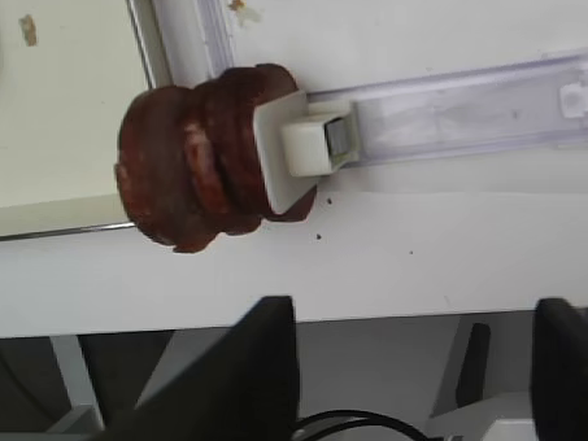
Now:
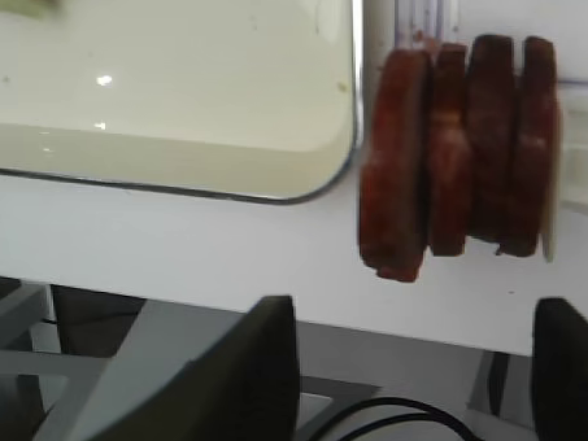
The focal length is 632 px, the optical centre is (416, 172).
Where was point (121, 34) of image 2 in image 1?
[17, 126]
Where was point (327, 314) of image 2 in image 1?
[209, 316]
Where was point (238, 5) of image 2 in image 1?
[89, 87]
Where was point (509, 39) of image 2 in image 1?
[245, 68]
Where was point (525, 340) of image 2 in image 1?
[359, 306]
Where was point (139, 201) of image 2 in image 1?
[54, 252]
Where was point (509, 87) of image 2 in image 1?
[232, 98]
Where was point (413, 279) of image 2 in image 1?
[201, 248]
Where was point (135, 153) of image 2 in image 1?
[38, 212]
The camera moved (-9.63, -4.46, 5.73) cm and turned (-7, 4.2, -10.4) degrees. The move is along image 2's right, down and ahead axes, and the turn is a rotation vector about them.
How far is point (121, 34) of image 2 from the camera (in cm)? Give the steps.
In image 1: (17, 126)
Lens distortion: small
Corrected for the turn = (17, 126) rotated by (7, -4.2, 10.4) degrees = (-38, -39)
Disparity in x = -38 - 121 = -159 px
Pixels from centre = -38 - 416 = -454 px
Depth = (focal length * move right - pixels from centre * move ahead) / disparity = (632 * (-9.63) - (-454) * 5.73) / (-159) = (-6086.16 - (-2601.42)) / (-159) = -3484.74 / (-159) = 21.9 cm
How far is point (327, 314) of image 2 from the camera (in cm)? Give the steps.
In image 1: (209, 316)
Lens distortion: small
Corrected for the turn = (209, 316) rotated by (7, -4.2, 10.4) degrees = (144, 196)
Disparity in x = 144 - 327 = -183 px
Pixels from centre = 144 - 416 = -272 px
Depth = (focal length * move right - pixels from centre * move ahead) / disparity = (632 * (-9.63) - (-272) * 5.73) / (-183) = (-6086.16 - (-1558.56)) / (-183) = -4527.6 / (-183) = 24.7 cm
